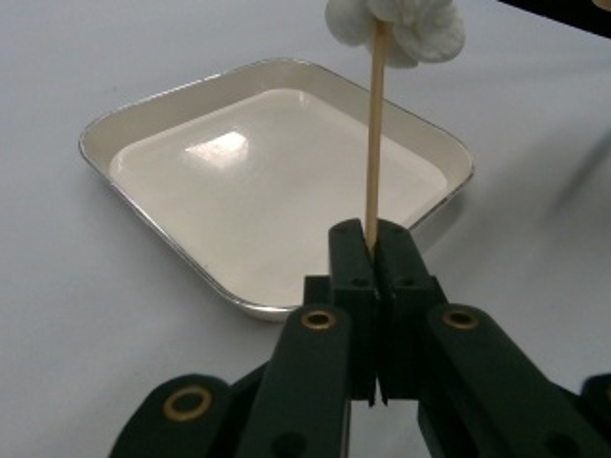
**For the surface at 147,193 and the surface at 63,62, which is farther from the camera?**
The surface at 63,62, by depth.

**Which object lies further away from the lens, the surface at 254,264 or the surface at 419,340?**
Probably the surface at 254,264.

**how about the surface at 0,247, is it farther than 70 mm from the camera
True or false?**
true

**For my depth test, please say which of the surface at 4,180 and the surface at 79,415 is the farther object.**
The surface at 4,180 is farther.

